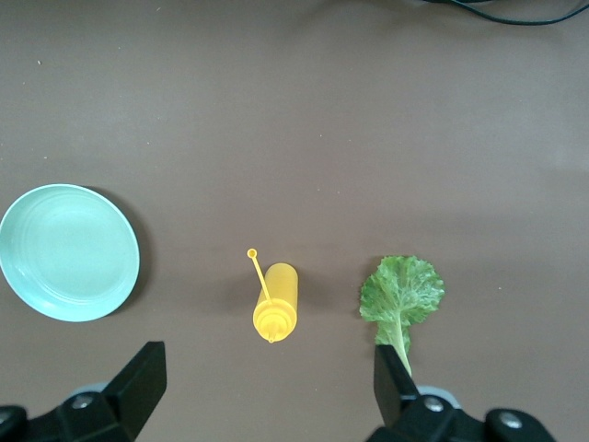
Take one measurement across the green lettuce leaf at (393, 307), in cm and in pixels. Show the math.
True span ~ 9.9 cm
Edges: (361, 294), (424, 320)
Apparent span = sqrt((424 - 361)**2 + (320 - 294)**2) = 68 px
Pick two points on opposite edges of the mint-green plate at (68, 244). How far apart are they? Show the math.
True span ~ 19.8 cm
Edges: (69, 185), (69, 320)
Apparent span = 320 - 185 = 135 px
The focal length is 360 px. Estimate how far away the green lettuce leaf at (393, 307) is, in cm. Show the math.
Depth = focal length * true span / apparent span = 360 * 9.9 / 68 = 52.4 cm
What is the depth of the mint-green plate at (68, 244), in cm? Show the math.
Depth = focal length * true span / apparent span = 360 * 19.8 / 135 = 52.8 cm
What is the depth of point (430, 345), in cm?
53.7
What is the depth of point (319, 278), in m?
0.52
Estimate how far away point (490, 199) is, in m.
0.50
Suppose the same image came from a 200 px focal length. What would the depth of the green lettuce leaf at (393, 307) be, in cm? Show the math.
Depth = focal length * true span / apparent span = 200 * 9.9 / 68 = 29.1 cm
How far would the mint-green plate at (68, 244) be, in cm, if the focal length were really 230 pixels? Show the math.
Depth = focal length * true span / apparent span = 230 * 19.8 / 135 = 33.7 cm
